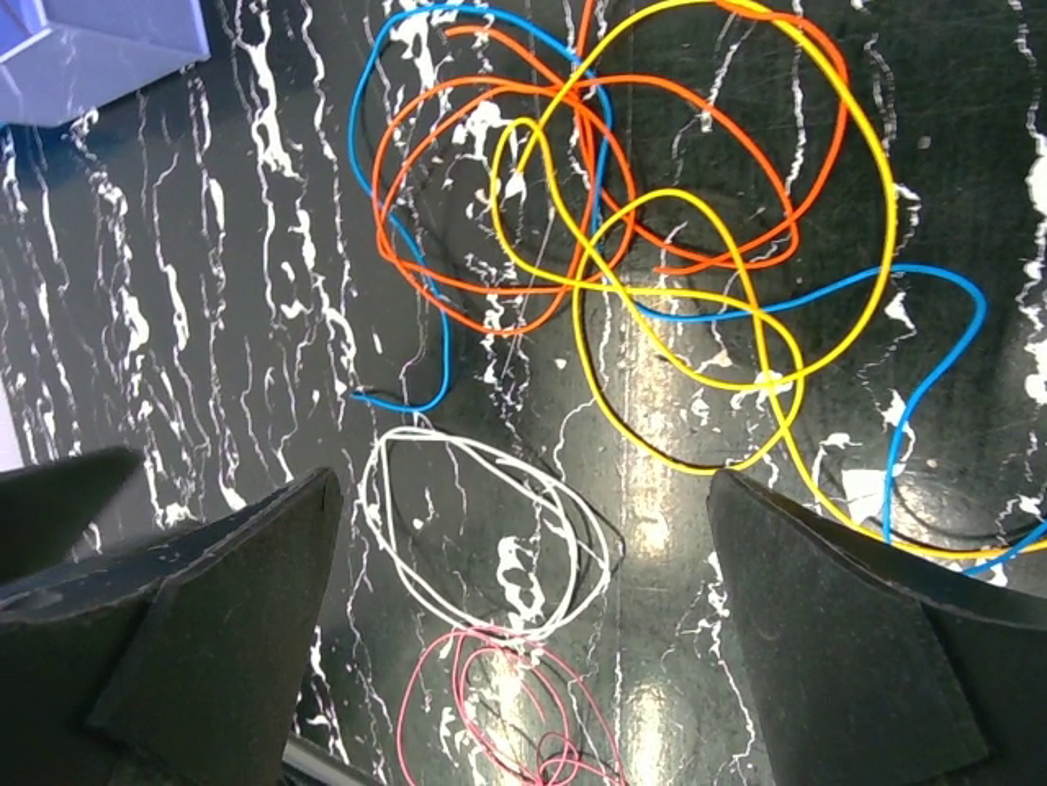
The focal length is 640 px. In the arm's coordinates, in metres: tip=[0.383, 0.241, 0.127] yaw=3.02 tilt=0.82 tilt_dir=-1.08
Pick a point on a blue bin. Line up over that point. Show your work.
Blue bin: pixel (74, 56)
Where the gripper would land: (683, 393)
Gap right in the image ≈ -0.286 m
Gap up in the image ≈ 0.145 m
Image right, in the arm's axes = (cos(yaw), sin(yaw)) = (cos(3.02), sin(3.02)) = (-0.993, 0.121)
Image up, in the arm's axes = (-sin(yaw), cos(yaw)) = (-0.121, -0.993)
Move = gap right × image right + gap up × image up = -0.286 × (-0.993, 0.121) + 0.145 × (-0.121, -0.993) = (0.266, -0.179) m
New position = tip + move = (0.383, 0.241) + (0.266, -0.179) = (0.649, 0.062) m
Distance to move = √(0.266² + (-0.179)²) = 0.321 m
Lined up before moving (within 0.02 m)? 0.321 ≥ 0.02, so no
